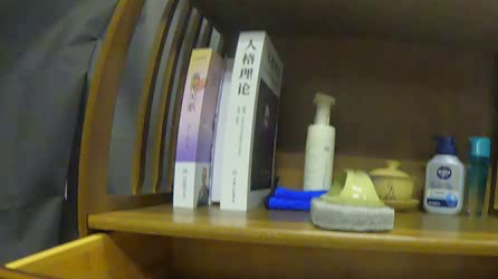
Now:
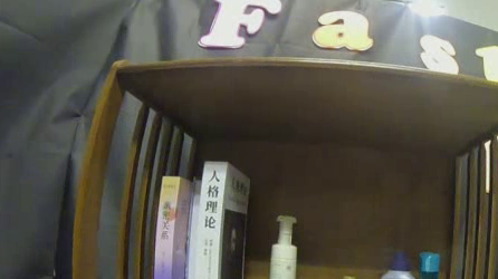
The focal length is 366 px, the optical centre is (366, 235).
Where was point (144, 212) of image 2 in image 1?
[167, 100]
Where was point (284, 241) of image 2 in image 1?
[321, 122]
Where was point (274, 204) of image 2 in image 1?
[308, 95]
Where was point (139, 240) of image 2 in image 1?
[159, 130]
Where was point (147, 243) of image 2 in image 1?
[169, 131]
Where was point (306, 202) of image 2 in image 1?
[343, 93]
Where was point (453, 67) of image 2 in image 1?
out of view
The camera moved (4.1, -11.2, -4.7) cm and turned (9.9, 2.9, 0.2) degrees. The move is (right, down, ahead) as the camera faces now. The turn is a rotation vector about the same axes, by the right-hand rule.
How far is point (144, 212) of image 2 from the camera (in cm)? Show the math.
Same point in image 1: (167, 100)
Lens distortion: too large to triangulate
Depth: about 47.3 cm
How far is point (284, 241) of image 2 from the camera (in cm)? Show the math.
Same point in image 1: (321, 122)
Lens distortion: too large to triangulate
Depth: about 59.9 cm
